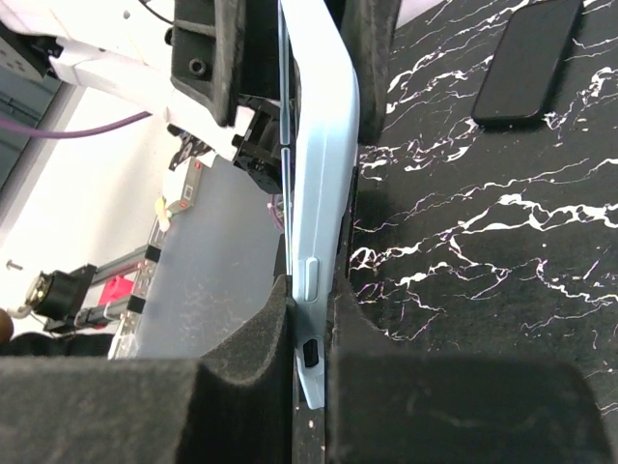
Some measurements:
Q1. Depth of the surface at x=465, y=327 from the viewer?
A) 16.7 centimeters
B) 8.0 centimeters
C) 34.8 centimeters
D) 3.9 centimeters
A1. C

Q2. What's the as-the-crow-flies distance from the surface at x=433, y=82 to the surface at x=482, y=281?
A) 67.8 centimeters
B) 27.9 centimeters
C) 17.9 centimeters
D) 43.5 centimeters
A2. B

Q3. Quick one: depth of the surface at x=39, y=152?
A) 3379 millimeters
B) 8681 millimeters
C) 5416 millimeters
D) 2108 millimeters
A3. D

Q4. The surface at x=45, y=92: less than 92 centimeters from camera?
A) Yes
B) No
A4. B

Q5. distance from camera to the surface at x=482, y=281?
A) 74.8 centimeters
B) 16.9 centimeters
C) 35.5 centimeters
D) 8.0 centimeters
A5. C

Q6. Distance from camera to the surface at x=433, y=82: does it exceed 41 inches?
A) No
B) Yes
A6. A

